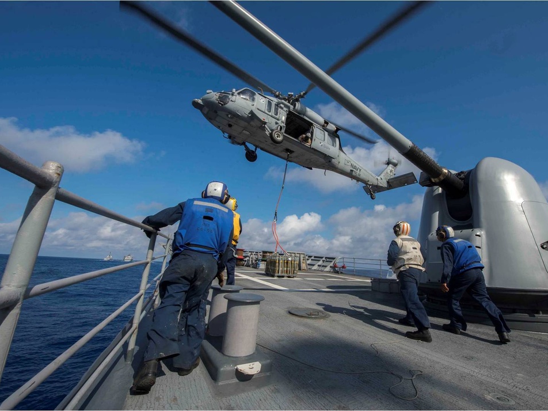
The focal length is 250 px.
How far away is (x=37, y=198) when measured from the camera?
0.93 m

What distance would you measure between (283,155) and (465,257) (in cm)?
738

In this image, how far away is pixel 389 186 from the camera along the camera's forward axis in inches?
481

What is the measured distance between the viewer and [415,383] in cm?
192

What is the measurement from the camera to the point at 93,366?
1.75 m

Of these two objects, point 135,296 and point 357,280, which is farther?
point 357,280

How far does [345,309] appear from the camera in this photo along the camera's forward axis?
174 inches

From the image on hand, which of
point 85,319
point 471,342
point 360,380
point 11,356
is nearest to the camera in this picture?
point 360,380

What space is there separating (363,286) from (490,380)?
6466 millimetres

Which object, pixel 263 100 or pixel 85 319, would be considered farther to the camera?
pixel 85 319

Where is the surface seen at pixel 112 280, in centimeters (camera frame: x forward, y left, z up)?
(3885, 2458, -1144)

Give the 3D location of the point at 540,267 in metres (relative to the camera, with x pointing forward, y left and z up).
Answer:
(3.61, -3.89, -0.91)

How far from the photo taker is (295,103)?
9.80 meters

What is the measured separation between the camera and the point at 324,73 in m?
3.72

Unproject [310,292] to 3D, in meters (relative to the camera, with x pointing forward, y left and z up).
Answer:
(6.23, -0.91, -2.14)

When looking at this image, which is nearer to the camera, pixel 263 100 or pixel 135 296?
pixel 135 296

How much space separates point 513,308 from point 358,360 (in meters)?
3.08

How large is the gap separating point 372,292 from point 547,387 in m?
4.92

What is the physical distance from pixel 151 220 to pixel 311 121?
8.91 metres

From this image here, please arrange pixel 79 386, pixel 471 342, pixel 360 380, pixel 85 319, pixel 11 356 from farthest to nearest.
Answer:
pixel 85 319, pixel 11 356, pixel 471 342, pixel 360 380, pixel 79 386

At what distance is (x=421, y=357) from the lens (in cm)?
244

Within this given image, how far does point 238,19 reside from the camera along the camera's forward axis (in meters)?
3.11

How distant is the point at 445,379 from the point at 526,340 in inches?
85.9
